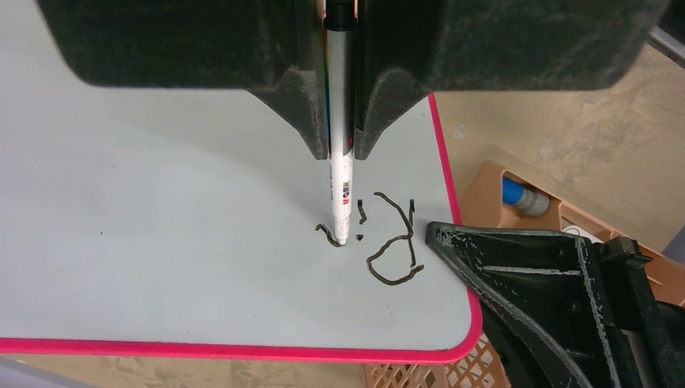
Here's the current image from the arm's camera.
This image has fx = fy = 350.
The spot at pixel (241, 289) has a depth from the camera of 7.0 inches.
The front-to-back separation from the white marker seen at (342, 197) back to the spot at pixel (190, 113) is 2.9 inches.
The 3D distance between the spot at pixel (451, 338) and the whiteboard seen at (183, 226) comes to 6.0 inches.
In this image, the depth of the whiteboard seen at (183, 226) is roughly 7.6 inches.
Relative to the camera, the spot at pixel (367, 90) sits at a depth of 3.1 inches.
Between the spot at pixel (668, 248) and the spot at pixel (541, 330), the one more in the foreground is the spot at pixel (541, 330).
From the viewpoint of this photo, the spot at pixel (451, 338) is 7.0 inches away.
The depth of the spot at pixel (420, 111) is 10.6 inches.
